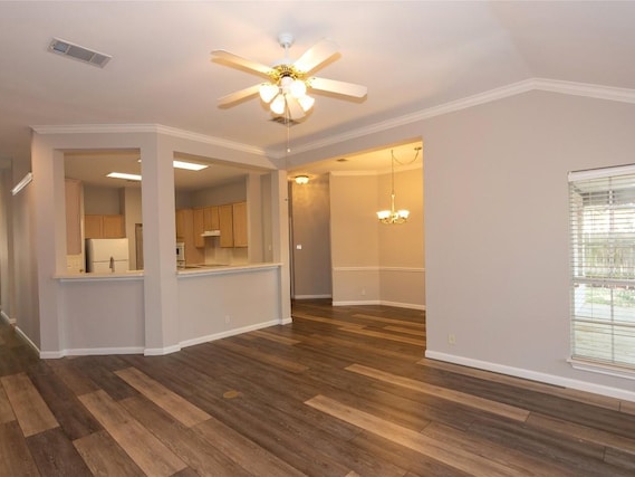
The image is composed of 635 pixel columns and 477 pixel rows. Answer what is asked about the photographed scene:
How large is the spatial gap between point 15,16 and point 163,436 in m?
2.94

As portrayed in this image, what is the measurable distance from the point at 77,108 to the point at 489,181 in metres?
4.37

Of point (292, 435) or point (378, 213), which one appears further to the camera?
point (378, 213)

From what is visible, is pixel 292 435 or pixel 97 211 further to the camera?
pixel 97 211

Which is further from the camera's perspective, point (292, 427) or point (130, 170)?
point (130, 170)

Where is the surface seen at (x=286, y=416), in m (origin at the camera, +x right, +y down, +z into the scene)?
(-0.25, 1.43, 2.79)

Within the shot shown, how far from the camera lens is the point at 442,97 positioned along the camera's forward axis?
3615mm

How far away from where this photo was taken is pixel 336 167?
6911mm

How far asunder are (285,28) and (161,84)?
4.79 ft

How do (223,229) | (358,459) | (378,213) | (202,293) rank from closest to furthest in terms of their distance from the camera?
(358,459), (202,293), (378,213), (223,229)

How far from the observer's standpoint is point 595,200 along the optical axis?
305cm

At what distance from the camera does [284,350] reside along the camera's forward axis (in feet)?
14.6

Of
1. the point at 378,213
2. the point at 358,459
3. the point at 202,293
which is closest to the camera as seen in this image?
the point at 358,459

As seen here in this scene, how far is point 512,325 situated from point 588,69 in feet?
7.54

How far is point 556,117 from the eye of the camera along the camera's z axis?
3.18 m

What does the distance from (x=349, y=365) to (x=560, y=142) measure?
3.02 meters

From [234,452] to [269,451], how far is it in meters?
0.23

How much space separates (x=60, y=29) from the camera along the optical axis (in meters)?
2.29

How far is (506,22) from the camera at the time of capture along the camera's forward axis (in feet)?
7.54

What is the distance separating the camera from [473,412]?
279 centimetres

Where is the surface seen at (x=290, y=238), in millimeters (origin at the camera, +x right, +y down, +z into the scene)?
(-661, 2, 8524)

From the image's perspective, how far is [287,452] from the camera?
2.31 meters

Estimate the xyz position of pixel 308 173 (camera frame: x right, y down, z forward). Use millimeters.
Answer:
(-199, -1417, 7620)
